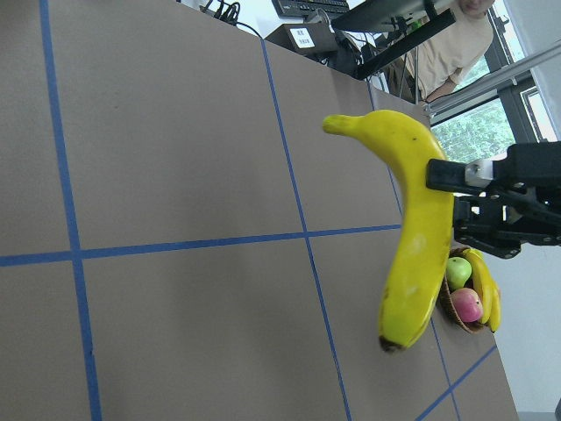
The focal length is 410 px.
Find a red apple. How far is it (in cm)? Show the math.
Position in the image: (466, 302)
Opposite edges: (460, 289), (475, 319)
Span in the image = sqrt((475 - 460)^2 + (319 - 289)^2) = 34 px
Real span ≈ 8.0 cm
Depth = focal length * real span / span in the image = 410 * 8.0 / 34 = 96.5 cm
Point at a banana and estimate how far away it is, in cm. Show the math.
Position in the image: (482, 278)
Opposite edges: (473, 286), (494, 281)
Span in the image = sqrt((494 - 473)^2 + (286 - 281)^2) = 22 px
Real span ≈ 5.9 cm
Depth = focal length * real span / span in the image = 410 * 5.9 / 22 = 110.0 cm
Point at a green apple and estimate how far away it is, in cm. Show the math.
Position in the image: (458, 267)
Opposite edges: (458, 257), (458, 288)
Span in the image = 288 - 257 = 31 px
Real span ≈ 7.9 cm
Depth = focal length * real span / span in the image = 410 * 7.9 / 31 = 104.5 cm
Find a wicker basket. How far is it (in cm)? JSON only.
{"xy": [472, 328], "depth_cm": 103.8}
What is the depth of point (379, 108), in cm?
110.9
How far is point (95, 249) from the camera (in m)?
0.448
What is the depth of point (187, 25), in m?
0.654
